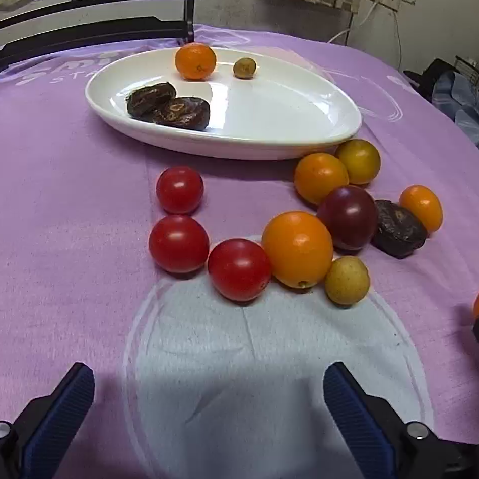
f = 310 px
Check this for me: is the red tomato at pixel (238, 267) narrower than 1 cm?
No
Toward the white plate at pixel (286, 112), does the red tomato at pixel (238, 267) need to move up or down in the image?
Up
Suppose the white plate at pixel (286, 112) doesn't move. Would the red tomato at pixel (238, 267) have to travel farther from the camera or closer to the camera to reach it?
Farther
